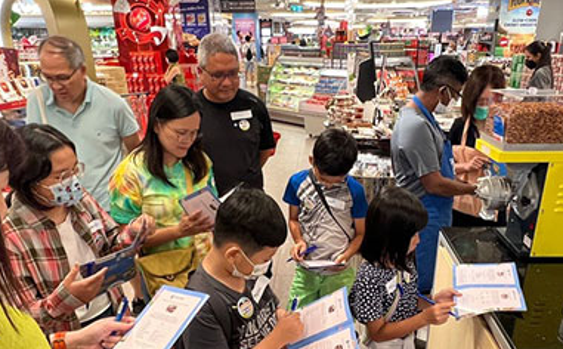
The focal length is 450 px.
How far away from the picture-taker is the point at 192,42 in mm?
9665

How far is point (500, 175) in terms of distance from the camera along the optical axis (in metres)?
1.97

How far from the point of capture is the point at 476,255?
6.23 ft

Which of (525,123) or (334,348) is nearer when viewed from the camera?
(334,348)

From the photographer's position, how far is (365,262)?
5.81ft

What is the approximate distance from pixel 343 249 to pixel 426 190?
0.61 meters

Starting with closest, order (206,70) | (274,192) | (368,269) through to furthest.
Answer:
(368,269)
(206,70)
(274,192)

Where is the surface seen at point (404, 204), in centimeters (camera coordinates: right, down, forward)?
(47, 12, 168)

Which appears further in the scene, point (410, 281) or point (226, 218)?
point (410, 281)

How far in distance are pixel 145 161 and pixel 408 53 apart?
6.84 metres

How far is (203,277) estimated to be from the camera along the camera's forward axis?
1.42 m

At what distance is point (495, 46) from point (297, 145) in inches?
262

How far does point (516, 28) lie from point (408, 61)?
8582 mm

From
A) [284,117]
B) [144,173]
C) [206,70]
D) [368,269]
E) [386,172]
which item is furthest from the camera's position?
[284,117]

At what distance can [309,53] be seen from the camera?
10427mm

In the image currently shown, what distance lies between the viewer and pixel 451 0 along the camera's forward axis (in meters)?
17.1

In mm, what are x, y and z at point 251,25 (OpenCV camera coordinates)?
(-1249, -6486, 20343)

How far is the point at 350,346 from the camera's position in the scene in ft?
4.35

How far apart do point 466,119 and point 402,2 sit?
14551mm

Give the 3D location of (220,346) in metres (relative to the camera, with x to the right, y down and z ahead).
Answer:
(-0.18, 0.51, 1.32)

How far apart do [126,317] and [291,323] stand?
0.53 metres

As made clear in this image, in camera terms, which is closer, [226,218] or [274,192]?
[226,218]

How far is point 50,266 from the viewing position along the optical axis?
5.32 feet
